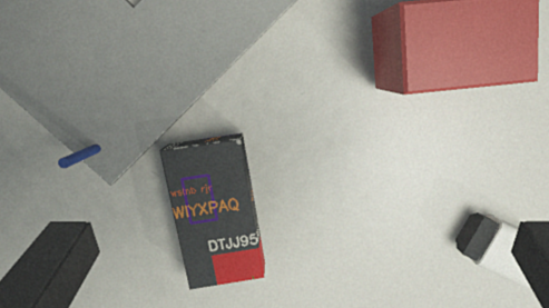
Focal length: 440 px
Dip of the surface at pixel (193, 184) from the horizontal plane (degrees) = 0
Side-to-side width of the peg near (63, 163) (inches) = 0.2
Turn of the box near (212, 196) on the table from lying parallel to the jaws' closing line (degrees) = 82
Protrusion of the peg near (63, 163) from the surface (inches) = 1.3
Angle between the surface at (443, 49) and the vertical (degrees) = 90
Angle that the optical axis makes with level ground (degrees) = 79
